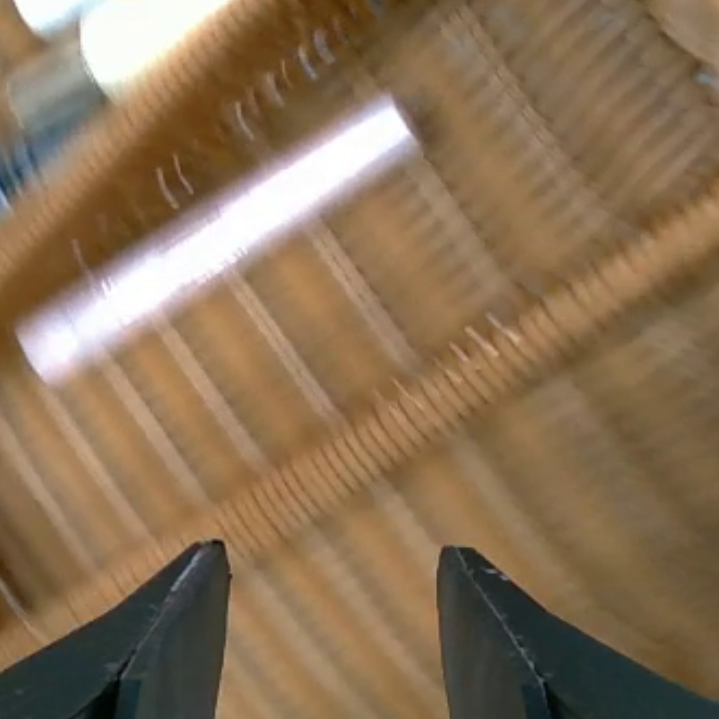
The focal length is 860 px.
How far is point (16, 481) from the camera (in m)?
0.282
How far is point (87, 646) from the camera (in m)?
0.098
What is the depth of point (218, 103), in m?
0.200
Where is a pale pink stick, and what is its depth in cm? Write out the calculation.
Position in the image: (211, 242)
Edges: (31, 361), (403, 120)
Span in the image = sqrt((403 - 31)^2 + (361 - 120)^2) = 443 px
Physical span ≈ 12.5 cm
Distance = focal length * physical span / span in the image = 860 * 12.5 / 443 = 24.3 cm
